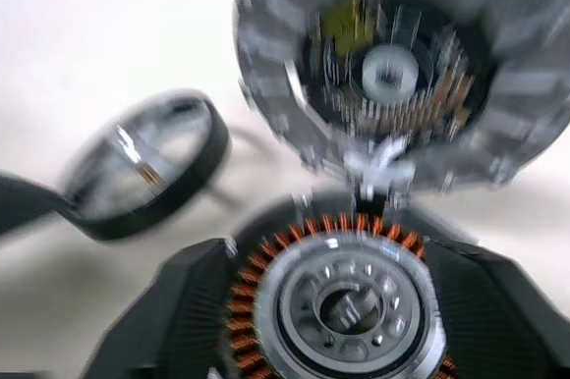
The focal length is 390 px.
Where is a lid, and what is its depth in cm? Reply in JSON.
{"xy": [154, 156], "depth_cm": 16.6}
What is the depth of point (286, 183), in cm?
19.3
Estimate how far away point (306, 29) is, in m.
0.108
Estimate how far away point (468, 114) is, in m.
0.108
